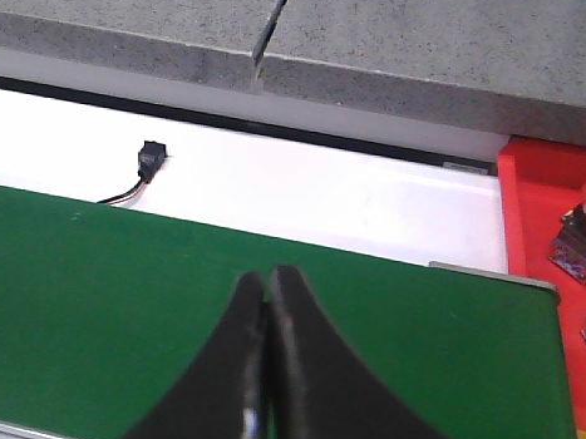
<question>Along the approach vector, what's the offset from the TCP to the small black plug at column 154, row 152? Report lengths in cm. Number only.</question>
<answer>40.3</answer>
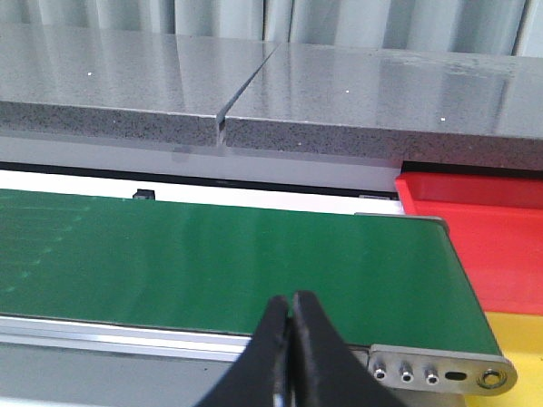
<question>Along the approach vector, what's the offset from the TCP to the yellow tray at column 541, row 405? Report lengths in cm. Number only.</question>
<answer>14.1</answer>
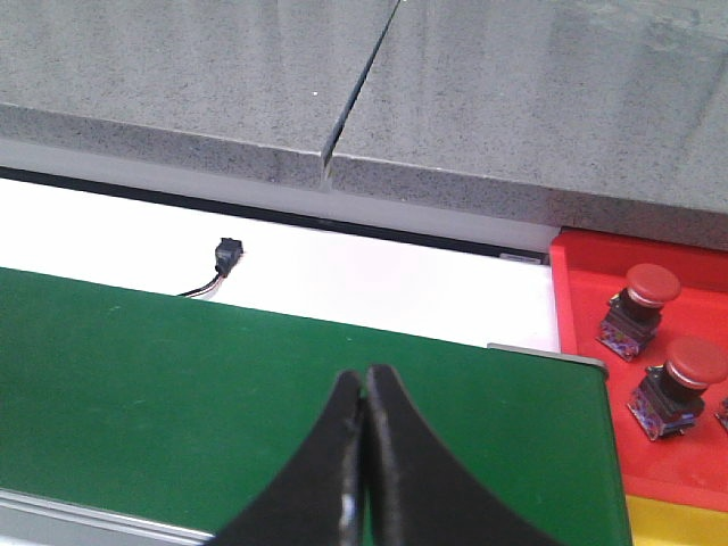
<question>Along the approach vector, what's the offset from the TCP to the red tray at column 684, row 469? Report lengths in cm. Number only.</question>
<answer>21.8</answer>
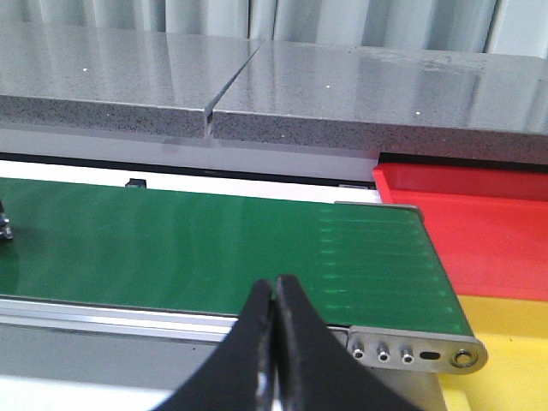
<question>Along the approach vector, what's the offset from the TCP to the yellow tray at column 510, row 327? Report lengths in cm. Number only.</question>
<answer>18.4</answer>
